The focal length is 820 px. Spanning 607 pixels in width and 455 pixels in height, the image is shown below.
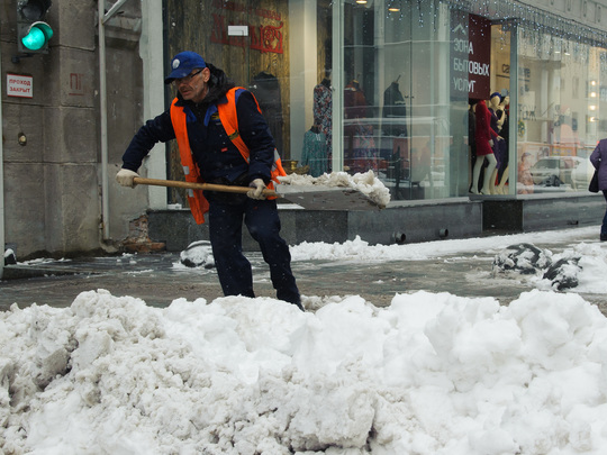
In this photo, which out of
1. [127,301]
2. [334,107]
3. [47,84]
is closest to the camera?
[127,301]

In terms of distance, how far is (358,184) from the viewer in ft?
19.0

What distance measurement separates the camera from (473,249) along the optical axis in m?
10.9

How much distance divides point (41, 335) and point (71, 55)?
6561 millimetres

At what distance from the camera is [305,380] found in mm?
3252

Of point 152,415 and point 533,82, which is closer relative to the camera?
point 152,415

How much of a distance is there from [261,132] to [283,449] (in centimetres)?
283

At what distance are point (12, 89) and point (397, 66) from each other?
5734 millimetres

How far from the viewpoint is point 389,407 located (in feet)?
10.5

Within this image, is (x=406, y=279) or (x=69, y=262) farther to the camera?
(x=69, y=262)

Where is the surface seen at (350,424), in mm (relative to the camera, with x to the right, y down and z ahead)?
(168, 707, 2959)

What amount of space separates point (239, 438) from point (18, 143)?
7258 mm

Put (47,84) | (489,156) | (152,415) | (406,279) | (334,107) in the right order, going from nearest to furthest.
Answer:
(152,415)
(406,279)
(47,84)
(334,107)
(489,156)

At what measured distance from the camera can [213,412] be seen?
325 centimetres

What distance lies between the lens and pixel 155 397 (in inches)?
136

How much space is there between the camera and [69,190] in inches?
389

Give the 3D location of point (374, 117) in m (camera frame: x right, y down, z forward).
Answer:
(1.05, -1.62, 12.10)

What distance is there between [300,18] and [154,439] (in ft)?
30.6

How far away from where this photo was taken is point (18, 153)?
9473 millimetres

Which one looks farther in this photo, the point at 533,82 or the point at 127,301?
the point at 533,82

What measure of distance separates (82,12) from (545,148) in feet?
32.1

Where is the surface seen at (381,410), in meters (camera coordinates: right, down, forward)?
(0.30, 0.69, 3.11)

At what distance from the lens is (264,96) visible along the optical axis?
11.5 meters
